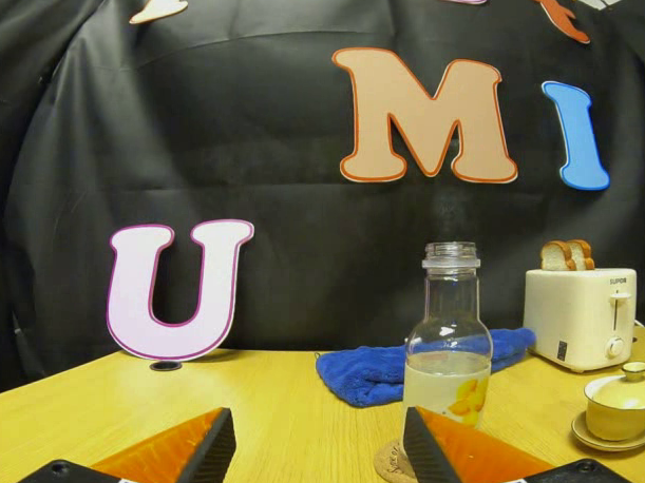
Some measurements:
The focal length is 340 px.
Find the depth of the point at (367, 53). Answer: 61.8 centimetres
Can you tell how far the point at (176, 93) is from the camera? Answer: 63.5 centimetres
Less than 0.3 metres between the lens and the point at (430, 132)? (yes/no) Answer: No
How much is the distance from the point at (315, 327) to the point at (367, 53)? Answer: 65.1 centimetres
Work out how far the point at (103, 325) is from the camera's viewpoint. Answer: 60.6 centimetres
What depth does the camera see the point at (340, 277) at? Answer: 60.1 centimetres
